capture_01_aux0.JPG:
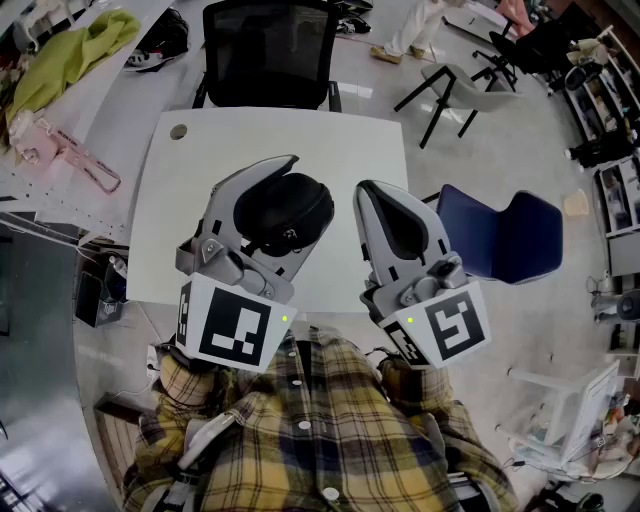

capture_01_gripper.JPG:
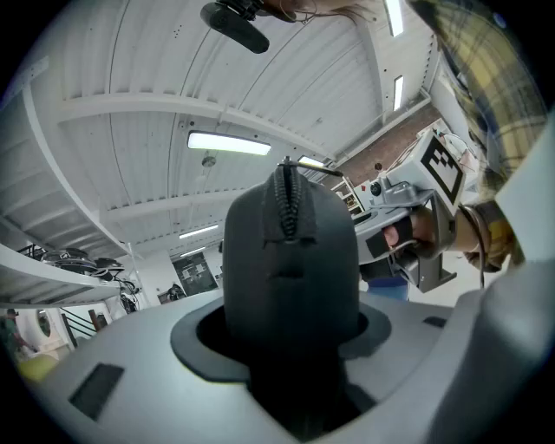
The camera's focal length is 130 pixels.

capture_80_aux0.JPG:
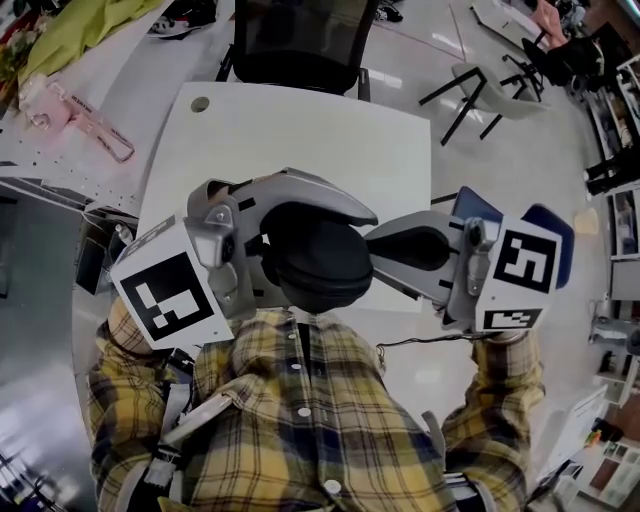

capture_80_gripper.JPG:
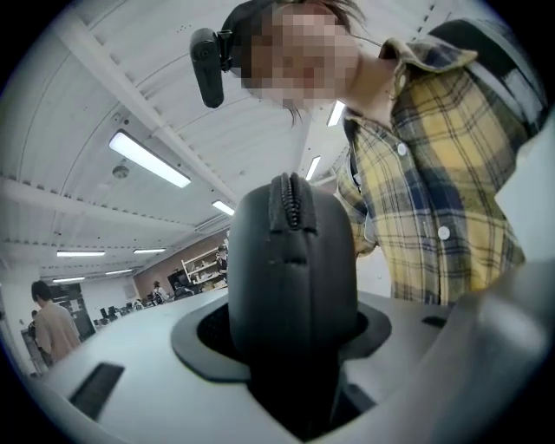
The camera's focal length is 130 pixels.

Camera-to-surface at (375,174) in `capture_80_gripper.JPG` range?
~0.20 m

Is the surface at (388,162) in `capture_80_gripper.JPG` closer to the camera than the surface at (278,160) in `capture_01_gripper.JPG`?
yes

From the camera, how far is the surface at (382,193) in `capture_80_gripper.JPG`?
~0.19 m

